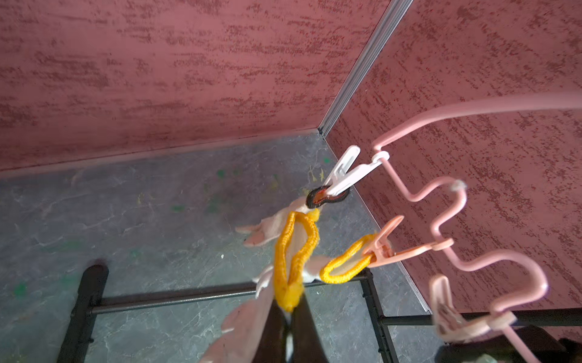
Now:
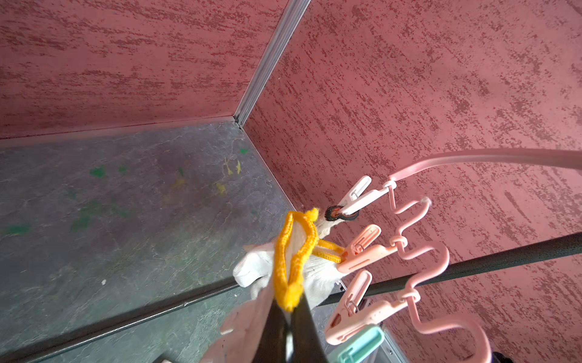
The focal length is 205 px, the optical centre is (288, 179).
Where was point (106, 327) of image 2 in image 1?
[224, 291]
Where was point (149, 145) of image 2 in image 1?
[253, 153]
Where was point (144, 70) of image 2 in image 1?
[256, 94]
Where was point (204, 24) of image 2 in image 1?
[305, 51]
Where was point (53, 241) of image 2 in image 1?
[195, 220]
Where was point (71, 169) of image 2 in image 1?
[205, 170]
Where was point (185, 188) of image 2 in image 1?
[278, 190]
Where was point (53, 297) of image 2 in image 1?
[194, 260]
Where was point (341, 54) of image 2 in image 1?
[440, 59]
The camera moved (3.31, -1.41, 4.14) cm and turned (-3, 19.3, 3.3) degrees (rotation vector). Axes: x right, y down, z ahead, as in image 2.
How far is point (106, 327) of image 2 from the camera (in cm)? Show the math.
In image 1: (224, 291)
Lens distortion: small, but non-square pixels can throw off triangulation
Depth by eye: about 31.5 cm
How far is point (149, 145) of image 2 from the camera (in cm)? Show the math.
In image 1: (253, 153)
Lens distortion: small
Without the rotation = (253, 153) rotated by (3, -19.3, -3.3) degrees = (172, 142)
Disparity in x = 172 - 149 = 23 px
Pixels from centre = 172 - 288 = -116 px
Depth = (focal length * move right - pixels from centre * move ahead) / disparity = (205 * 3.31 - (-116) * 4.14) / 23 = (678.55 - (-480.24)) / 23 = 1158.79 / 23 = 50.4 cm
